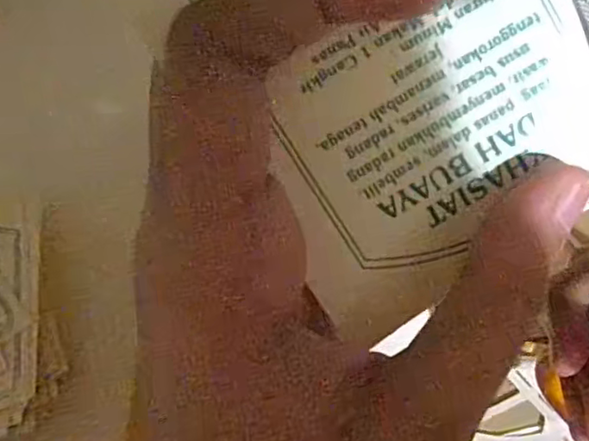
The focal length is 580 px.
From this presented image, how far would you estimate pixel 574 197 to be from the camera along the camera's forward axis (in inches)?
3.82

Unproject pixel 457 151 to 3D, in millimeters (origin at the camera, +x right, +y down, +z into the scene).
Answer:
(31, -13, 105)

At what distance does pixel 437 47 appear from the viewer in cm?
10.0

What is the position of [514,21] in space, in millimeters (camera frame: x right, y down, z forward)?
(40, -36, 97)

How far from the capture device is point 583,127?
0.101 m

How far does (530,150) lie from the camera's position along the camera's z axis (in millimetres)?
104

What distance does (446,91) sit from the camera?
0.336 ft

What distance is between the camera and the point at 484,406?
0.696ft

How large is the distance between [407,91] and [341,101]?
0.041 ft

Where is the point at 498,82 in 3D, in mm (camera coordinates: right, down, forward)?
(38, -25, 101)

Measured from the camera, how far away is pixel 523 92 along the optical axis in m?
0.101

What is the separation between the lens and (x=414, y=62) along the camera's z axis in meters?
0.102

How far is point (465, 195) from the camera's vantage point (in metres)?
0.108
